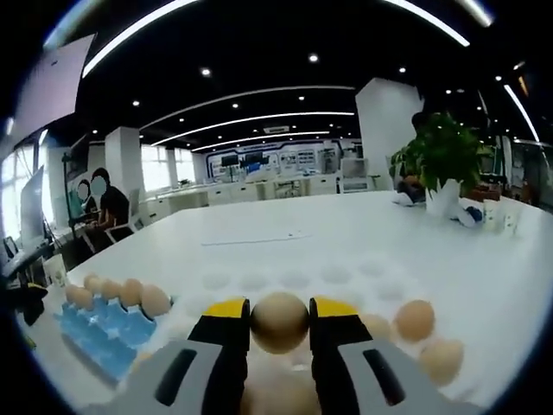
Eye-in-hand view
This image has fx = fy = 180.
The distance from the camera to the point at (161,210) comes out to 109 inches.
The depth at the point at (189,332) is 5 inches.
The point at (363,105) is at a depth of 121 inches.
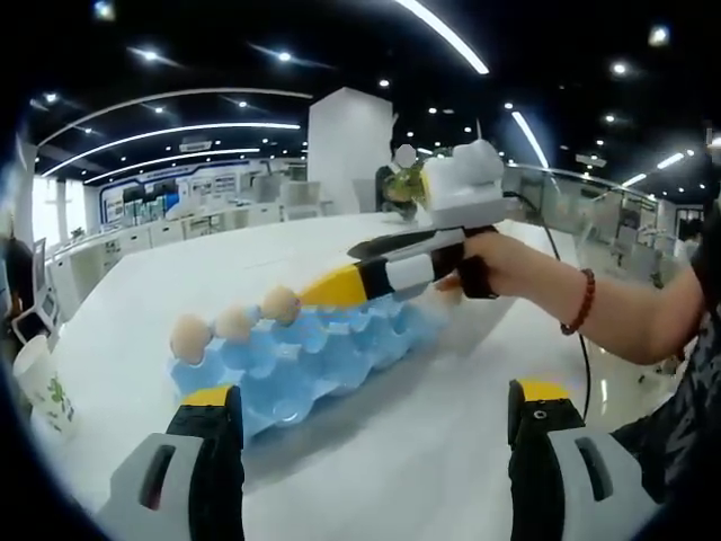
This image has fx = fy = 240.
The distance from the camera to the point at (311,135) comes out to 144 inches.
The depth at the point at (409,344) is 8 inches.
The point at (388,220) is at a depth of 44 inches.
